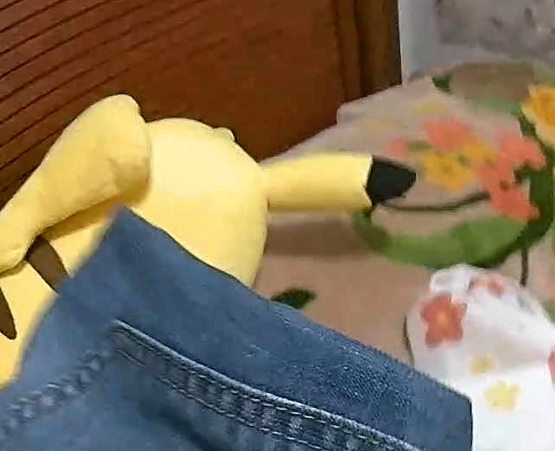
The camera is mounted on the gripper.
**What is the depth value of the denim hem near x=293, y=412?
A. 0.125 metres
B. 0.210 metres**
A

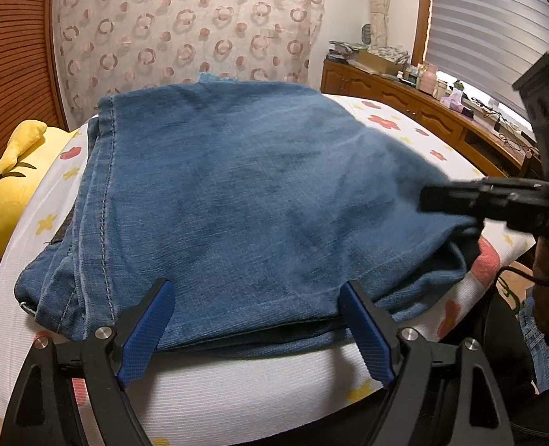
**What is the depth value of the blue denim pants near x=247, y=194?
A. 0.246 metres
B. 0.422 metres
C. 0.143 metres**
C

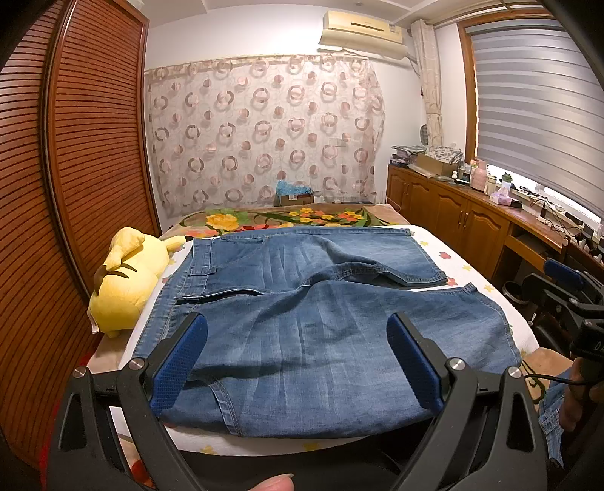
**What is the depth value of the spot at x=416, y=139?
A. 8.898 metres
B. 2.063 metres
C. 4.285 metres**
B

